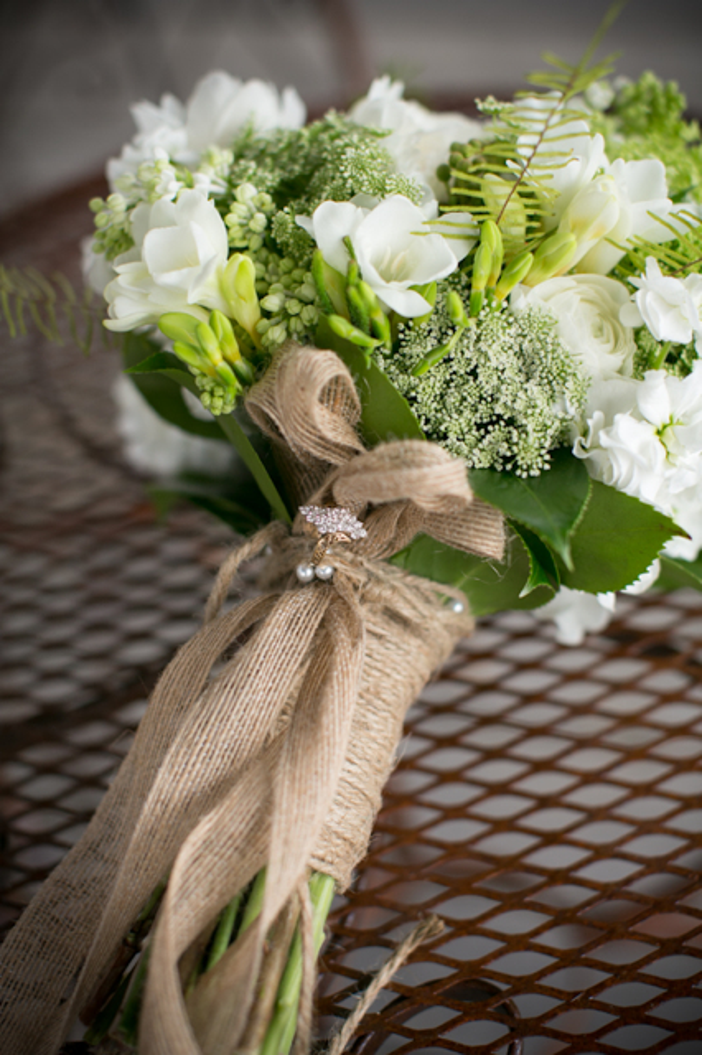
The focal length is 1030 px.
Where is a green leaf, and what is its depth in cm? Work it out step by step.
Location: (177, 412)
Opposite edges: (126, 342), (289, 513)
Size in pixels = √((289 − 126)² + (513 − 342)²) = 236 px
Actual size ≈ 8.6 cm
Distance from the camera = focal length × actual size ÷ size in pixels = 1030 × 8.6 ÷ 236 = 37.5 cm
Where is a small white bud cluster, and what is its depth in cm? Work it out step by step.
Location: (491, 388)
Opposite edges: (378, 350), (574, 416)
Size in pixels = √((574 − 378)² + (416 − 350)²) = 207 px
Actual size ≈ 5.7 cm
Distance from the camera = focal length × actual size ÷ size in pixels = 1030 × 5.7 ÷ 207 = 28.4 cm
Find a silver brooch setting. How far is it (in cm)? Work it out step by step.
Location: (328, 536)
Opposite edges: (305, 582), (340, 508)
Size in pixels = √((340 − 305)² + (582 − 508)²) = 82 px
Actual size ≈ 2.3 cm
Distance from the camera = focal length × actual size ÷ size in pixels = 1030 × 2.3 ÷ 82 = 28.9 cm
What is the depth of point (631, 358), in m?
0.297
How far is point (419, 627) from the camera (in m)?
0.320
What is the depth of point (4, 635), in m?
0.420
